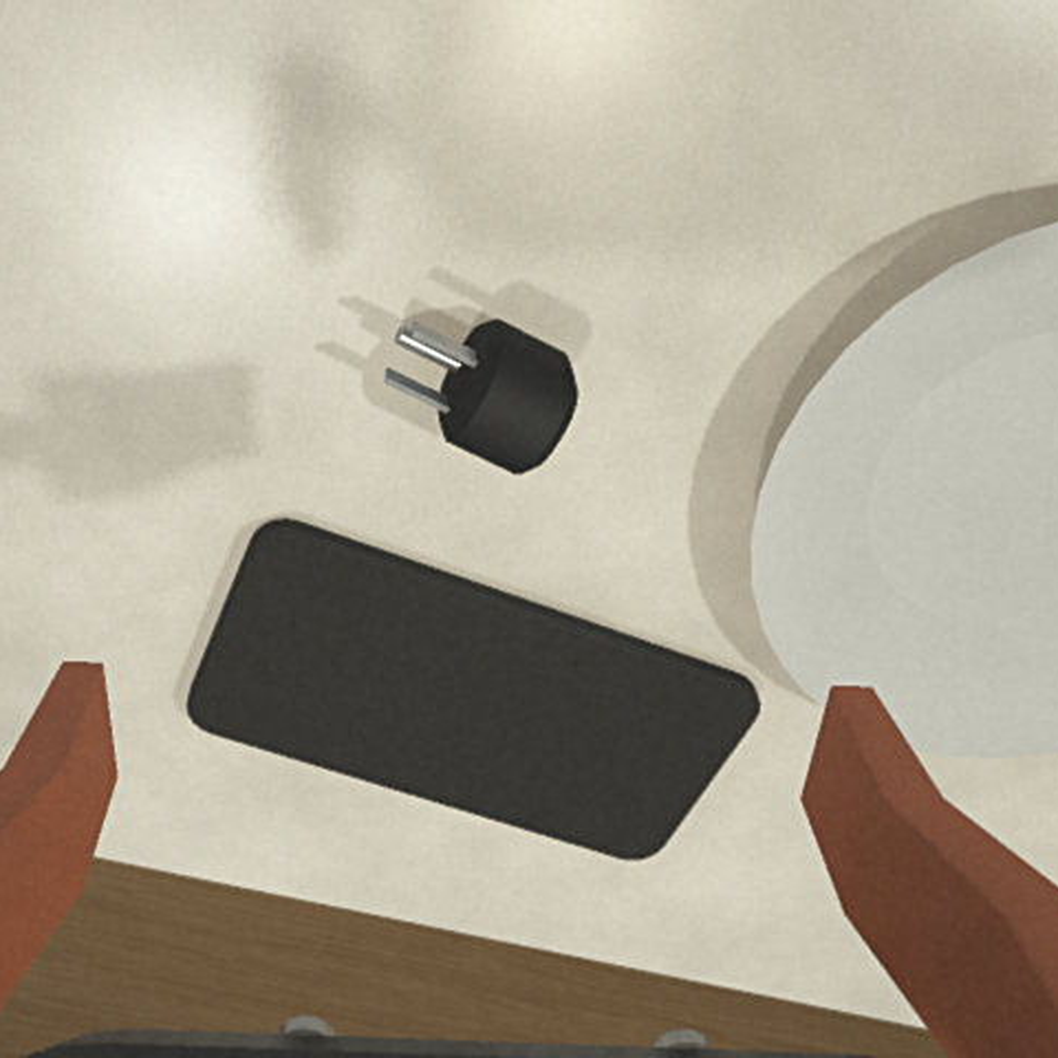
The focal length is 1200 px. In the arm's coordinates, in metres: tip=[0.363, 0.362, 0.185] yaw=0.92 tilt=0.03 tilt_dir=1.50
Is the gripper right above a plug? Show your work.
Plug: at (494, 391)
Spot straight below the gripper: (431, 357)
Error right in the image ≈ 0.012 m
Error up in the image ≈ 0.007 m, after correcting for the viewing angle (in raw pixels, the point is below the landing spot)
Image right, in the arm's axes = (cos(yaw), sin(yaw)) = (cos(0.92), sin(0.92)) = (0.606, 0.796)
Image up, in the arm's axes = (-sin(yaw), cos(yaw)) = (-0.796, 0.606)
Move = error right · image right + error up · image up = 0.012 · (0.606, 0.796) + 0.007 · (-0.796, 0.606) = (0.002, 0.014) m
New position = tip + move = (0.363, 0.362) + (0.002, 0.014) = (0.365, 0.376) m
Length of the move = √(0.002² + 0.014²) = 0.014 m
Lined up (within 0.02 m)? 0.014 < 0.02, so yes
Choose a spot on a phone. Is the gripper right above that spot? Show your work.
Phone: at (463, 693)
Spot straight below the gripper: (431, 357)
Error right in the image ≈ 0.013 m
Error up in the image ≈ -0.097 m
Image right, in the arm's axes = (cos(yaw), sin(yaw)) = (cos(0.92), sin(0.92)) = (0.606, 0.796)
Image up, in the arm's axes = (-sin(yaw), cos(yaw)) = (-0.796, 0.606)
Move = error right · image right + error up · image up = 0.013 · (0.606, 0.796) + (-0.097) · (-0.796, 0.606) = (0.085, -0.048) m
New position = tip + move = (0.363, 0.362) + (0.085, -0.048) = (0.448, 0.314) m
Length of the move = √(0.085² + (-0.048)²) = 0.098 m
Lined up (within 0.02 m)? 0.098 ≥ 0.02, so no
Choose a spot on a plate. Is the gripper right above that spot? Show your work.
Plate: at (946, 510)
Spot straight below the gripper: (431, 357)
Error right in the image ≈ 0.135 m
Error up in the image ≈ -0.038 m
Image right, in the arm's axes = (cos(yaw), sin(yaw)) = (cos(0.92), sin(0.92)) = (0.606, 0.796)
Image up, in the arm's axes = (-sin(yaw), cos(yaw)) = (-0.796, 0.606)
Move = error right · image right + error up · image up = 0.135 · (0.606, 0.796) + (-0.038) · (-0.796, 0.606) = (0.112, 0.084) m
New position = tip + move = (0.363, 0.362) + (0.112, 0.084) = (0.475, 0.446) m
Length of the move = √(0.112² + 0.084²) = 0.140 m
Lined up (within 0.02 m)? 0.140 ≥ 0.02, so no
